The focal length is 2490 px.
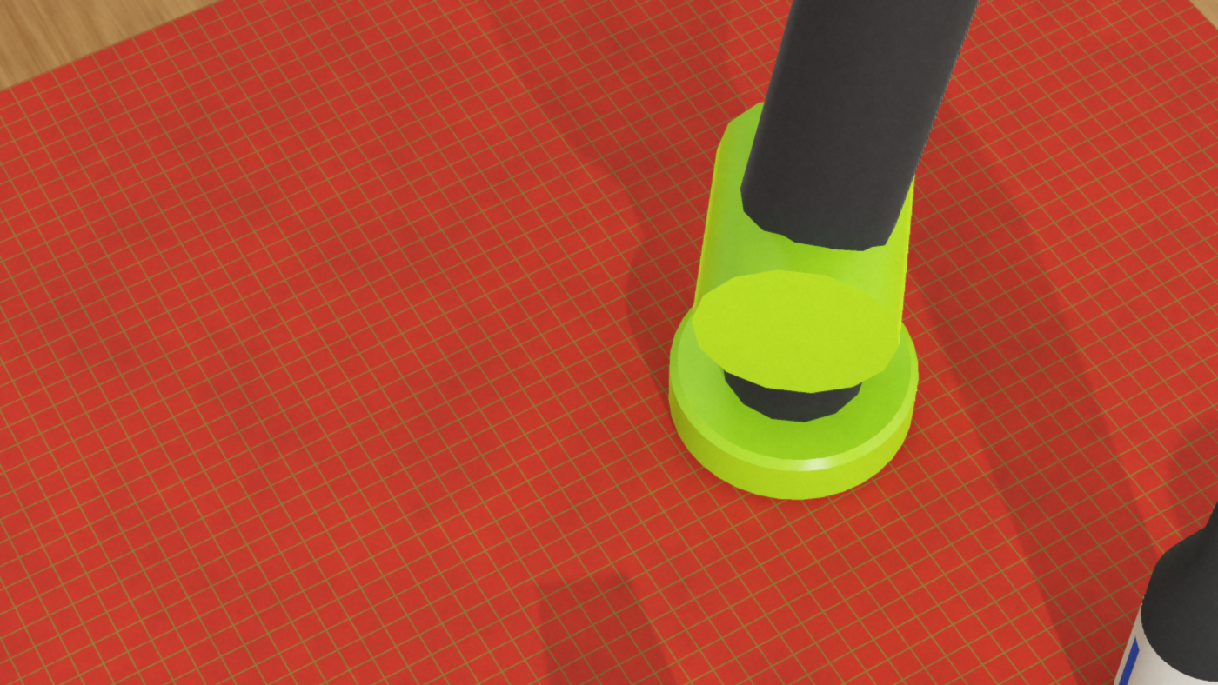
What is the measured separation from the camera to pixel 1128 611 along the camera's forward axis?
48.41 inches

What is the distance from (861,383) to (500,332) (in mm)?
199

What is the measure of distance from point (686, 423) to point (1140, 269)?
27.5 centimetres

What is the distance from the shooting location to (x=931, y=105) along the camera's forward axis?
106.7 centimetres

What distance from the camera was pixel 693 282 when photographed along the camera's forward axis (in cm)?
134.8

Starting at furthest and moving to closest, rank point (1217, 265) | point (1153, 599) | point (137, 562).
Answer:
point (1217, 265) → point (137, 562) → point (1153, 599)

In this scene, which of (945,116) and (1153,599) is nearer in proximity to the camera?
(1153,599)

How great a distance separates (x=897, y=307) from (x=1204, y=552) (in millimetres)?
194

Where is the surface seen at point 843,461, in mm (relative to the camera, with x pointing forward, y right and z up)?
(1243, 117, -59)

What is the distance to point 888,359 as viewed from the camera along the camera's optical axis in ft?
3.841

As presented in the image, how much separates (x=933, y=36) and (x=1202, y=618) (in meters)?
0.271

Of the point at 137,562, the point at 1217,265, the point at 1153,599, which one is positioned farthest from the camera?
the point at 1217,265

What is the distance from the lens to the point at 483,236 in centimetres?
136.6

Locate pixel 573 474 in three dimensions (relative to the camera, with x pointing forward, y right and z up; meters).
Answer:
(1.277, -0.018, -0.068)

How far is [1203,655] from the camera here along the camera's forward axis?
3.488ft

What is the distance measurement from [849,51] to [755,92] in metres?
0.398

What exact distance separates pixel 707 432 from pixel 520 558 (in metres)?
0.113

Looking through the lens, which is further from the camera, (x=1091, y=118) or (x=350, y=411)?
(x=1091, y=118)

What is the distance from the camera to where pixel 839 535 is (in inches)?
49.43

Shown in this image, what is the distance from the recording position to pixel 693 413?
49.51 inches

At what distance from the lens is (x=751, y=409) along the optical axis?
49.51 inches

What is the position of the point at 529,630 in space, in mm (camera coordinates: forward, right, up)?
(1225, -39, -142)

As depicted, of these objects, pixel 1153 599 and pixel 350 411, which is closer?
pixel 1153 599
